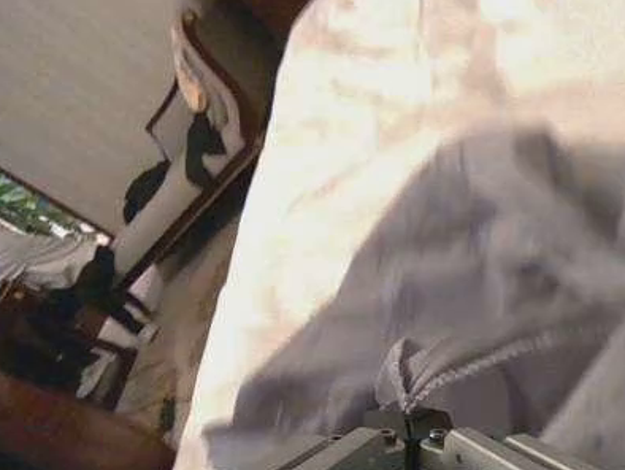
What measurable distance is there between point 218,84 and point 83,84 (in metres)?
1.342

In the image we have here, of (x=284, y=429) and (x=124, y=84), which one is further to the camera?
(x=124, y=84)

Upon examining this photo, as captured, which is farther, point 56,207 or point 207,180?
point 56,207

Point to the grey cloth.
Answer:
(506,304)

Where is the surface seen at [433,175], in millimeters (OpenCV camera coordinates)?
(76, -37, 385)

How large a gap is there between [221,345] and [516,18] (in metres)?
0.476

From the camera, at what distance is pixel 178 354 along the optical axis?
3.087 m

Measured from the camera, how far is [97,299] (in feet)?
11.996

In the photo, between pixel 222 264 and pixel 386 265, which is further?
pixel 222 264

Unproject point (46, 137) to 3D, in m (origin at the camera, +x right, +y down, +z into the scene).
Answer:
(-1.703, -0.622, 4.223)

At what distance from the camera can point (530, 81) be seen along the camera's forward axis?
0.518m

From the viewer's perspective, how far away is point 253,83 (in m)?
3.162

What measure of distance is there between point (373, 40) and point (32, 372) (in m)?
3.422

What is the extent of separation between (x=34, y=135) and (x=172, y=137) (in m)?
0.952

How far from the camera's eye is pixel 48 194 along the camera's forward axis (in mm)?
4511

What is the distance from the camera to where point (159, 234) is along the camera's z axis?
361.9 cm

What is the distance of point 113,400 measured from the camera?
138.33 inches

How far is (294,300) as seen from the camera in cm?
64.5
